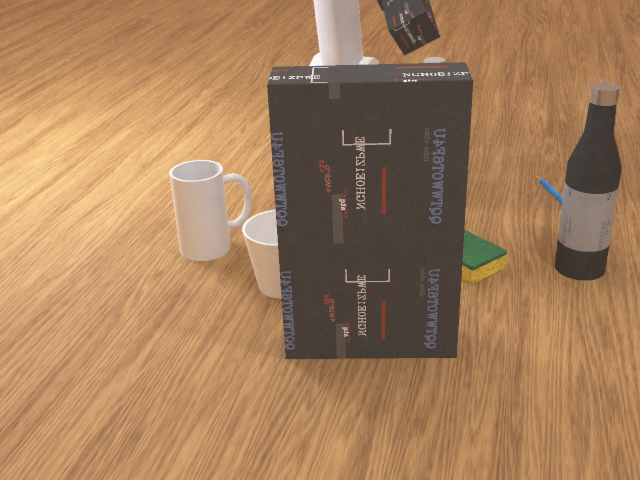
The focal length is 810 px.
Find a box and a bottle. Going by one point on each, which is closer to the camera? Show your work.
Box: pixel (370, 206), depth ≈ 76.2 cm
Bottle: pixel (590, 191), depth ≈ 91.3 cm
Compare the depths: 76.2 < 91.3
Closer to the camera: box
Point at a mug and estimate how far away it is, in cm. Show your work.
Position in the image: (204, 208)
Opposite edges: (207, 160), (220, 256)
Size in pixels = sqrt((220 - 207)^2 + (256 - 160)^2) = 97 px
Actual size ≈ 12.5 cm
Distance = focal length * actual size / size in pixels = 810 * 12.5 / 97 = 104.4 cm
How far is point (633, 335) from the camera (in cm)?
86.9
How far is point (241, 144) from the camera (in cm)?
138.4
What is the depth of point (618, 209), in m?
1.13
